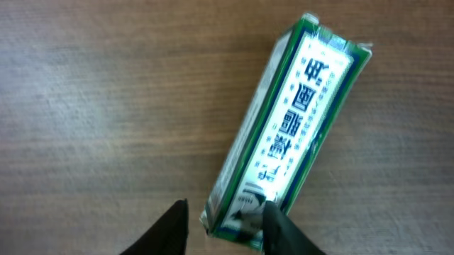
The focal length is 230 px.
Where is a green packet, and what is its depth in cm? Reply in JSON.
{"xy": [317, 61], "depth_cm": 8.8}
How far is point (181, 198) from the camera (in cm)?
12.2
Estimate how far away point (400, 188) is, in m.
0.120
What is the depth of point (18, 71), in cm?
12.1
